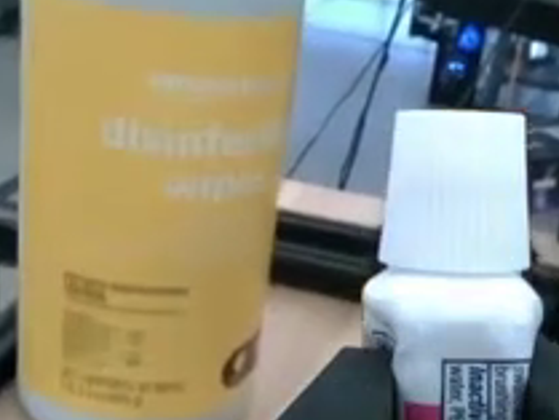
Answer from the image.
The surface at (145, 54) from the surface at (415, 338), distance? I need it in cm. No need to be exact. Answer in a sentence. In the real scene, the surface at (145, 54) and the surface at (415, 338) are separated by 23 centimetres, point to point.
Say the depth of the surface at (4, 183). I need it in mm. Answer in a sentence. The camera sees the surface at (4, 183) at a depth of 2972 millimetres.
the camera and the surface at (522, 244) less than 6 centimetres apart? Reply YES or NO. NO.
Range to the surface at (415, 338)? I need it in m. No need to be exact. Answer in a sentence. Looking through the camera, the surface at (415, 338) is about 0.09 metres away.
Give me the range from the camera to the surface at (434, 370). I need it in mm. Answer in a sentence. The distance from the camera to the surface at (434, 370) is 93 millimetres.
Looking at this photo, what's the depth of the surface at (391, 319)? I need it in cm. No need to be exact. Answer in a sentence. The camera sees the surface at (391, 319) at a depth of 10 centimetres.
